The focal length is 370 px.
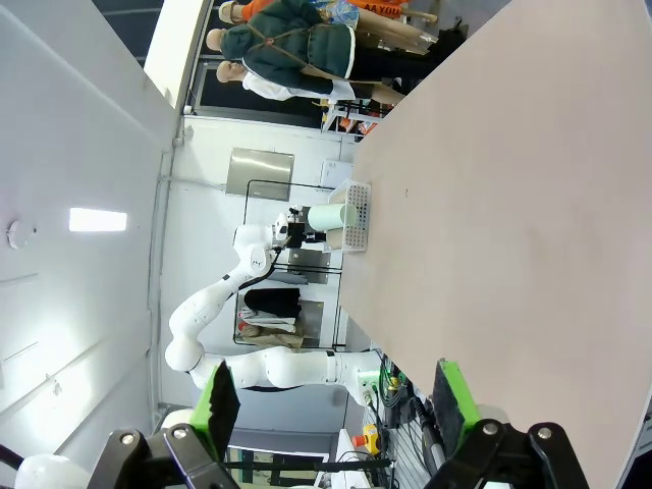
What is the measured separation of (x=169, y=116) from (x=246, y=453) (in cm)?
385.0

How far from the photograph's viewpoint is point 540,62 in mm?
336

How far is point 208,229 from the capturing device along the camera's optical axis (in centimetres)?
427.4

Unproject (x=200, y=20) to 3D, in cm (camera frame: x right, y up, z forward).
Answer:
(-166.5, 311.1, 388.1)

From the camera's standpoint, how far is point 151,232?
3844 millimetres

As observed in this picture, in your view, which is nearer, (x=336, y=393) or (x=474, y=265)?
(x=474, y=265)

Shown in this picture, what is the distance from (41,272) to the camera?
68.44 inches

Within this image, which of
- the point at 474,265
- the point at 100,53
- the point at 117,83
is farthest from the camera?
the point at 117,83

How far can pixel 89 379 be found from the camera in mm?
2434

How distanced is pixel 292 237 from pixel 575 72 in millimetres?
1016

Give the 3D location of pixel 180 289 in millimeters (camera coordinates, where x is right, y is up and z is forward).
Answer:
(-1801, -356, 4256)

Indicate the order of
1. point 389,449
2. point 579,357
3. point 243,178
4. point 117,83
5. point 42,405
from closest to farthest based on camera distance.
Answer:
point 579,357 → point 389,449 → point 42,405 → point 117,83 → point 243,178

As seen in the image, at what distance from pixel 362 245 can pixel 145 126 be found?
3.039m

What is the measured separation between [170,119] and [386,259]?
3.904m

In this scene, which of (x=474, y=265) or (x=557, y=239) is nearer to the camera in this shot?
(x=557, y=239)

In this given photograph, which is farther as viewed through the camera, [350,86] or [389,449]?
[350,86]

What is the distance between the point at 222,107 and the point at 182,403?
4034 mm

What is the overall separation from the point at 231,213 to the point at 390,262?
3.759 meters

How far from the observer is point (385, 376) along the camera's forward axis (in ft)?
3.660

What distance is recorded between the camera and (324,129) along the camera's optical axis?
364.0 centimetres

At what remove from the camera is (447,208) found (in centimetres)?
57.0

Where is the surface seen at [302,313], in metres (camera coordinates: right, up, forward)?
(-0.329, -0.656, 4.563)

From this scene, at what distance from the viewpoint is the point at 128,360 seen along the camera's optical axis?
132.82 inches
